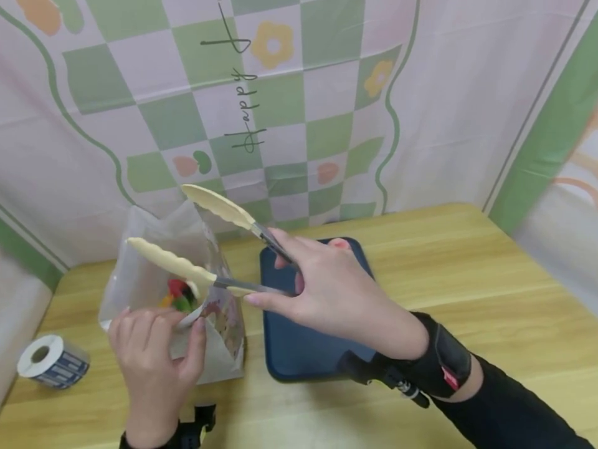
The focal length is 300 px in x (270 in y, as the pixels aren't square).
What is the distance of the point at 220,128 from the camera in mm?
484

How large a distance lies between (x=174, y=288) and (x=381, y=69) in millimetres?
495

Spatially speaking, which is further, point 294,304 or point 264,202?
point 264,202

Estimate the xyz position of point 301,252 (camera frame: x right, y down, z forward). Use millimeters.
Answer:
(2, 29, 280)

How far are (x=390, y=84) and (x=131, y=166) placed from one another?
47.0 centimetres

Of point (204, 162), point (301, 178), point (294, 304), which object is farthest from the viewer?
point (301, 178)

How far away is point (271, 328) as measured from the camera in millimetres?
536

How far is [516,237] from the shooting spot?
2.198 ft

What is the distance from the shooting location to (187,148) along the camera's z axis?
1.621ft

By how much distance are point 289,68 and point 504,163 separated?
47.7 cm

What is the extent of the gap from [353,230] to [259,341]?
1.173ft

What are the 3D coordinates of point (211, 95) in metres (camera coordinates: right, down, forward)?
(-0.133, -0.219, 0.441)

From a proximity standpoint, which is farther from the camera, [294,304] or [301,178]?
[301,178]

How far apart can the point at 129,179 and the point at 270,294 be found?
410mm

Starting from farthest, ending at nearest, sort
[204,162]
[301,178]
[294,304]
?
1. [301,178]
2. [204,162]
3. [294,304]

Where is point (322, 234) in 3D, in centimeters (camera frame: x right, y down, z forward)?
(5.4, 2.6, 71.2)

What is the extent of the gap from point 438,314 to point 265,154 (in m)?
0.443

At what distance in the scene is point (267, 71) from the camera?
426 mm

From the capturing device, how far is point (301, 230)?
0.723 meters

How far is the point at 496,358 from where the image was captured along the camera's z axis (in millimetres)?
489

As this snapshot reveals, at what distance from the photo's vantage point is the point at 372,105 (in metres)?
0.539

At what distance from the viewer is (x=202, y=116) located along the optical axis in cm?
46.3
